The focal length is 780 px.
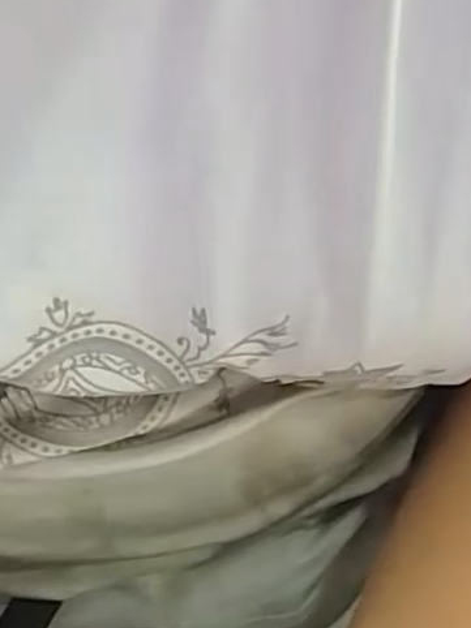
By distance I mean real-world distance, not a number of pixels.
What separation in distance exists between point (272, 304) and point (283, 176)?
0.039 meters

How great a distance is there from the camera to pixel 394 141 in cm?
19.0

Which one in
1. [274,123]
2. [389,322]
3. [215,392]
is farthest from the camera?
[215,392]

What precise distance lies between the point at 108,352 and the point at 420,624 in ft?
0.426

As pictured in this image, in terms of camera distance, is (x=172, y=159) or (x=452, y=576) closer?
(x=172, y=159)

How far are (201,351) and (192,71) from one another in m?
0.080

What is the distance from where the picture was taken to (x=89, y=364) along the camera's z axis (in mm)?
229

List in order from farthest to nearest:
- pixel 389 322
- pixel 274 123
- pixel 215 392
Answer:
pixel 215 392 → pixel 389 322 → pixel 274 123

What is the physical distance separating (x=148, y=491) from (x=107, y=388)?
63 millimetres

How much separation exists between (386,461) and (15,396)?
0.156m

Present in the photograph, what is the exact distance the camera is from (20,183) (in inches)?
7.26

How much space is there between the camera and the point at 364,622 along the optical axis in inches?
9.95

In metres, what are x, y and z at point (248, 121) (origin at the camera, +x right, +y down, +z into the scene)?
(0.003, -0.042, 0.186)

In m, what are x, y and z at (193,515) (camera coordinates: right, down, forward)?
(-0.016, 0.078, 0.292)

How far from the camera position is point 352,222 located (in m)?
0.203

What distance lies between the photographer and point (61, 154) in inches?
7.22

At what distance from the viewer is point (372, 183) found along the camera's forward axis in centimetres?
19.6

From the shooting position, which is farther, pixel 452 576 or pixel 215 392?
pixel 215 392

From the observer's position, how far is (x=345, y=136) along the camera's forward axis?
18.8 cm

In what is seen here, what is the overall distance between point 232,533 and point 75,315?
0.444 ft

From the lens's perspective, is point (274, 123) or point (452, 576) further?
point (452, 576)

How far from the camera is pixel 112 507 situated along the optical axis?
11.10 inches

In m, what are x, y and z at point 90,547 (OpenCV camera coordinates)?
(-0.056, 0.090, 0.291)
